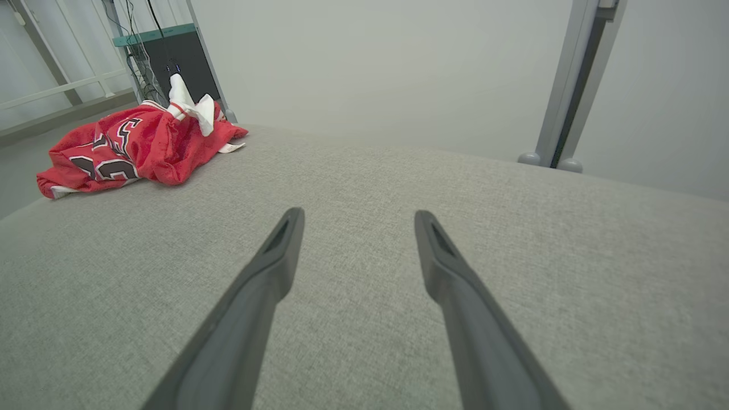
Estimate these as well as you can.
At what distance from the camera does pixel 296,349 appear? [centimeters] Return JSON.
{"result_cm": 14.8}
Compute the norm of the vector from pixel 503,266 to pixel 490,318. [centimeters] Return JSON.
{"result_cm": 12.8}
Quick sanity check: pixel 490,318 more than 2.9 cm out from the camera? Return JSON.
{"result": true}
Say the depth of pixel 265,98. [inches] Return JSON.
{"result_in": 35.5}
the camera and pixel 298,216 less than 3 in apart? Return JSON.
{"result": false}
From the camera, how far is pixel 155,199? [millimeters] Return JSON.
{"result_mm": 295}
